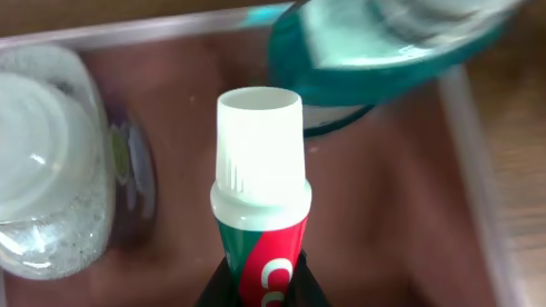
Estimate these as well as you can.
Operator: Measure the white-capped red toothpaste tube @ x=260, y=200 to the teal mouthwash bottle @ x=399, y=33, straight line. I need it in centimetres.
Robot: roughly 6.0cm
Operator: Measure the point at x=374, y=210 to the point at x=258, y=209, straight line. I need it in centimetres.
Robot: roughly 18.1cm
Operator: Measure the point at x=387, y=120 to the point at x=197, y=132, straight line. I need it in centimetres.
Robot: roughly 12.6cm
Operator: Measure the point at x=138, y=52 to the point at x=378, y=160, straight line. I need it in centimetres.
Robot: roughly 17.1cm
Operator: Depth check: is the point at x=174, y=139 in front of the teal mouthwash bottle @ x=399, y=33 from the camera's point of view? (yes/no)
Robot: no
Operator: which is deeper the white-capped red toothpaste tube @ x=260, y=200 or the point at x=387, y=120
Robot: the point at x=387, y=120
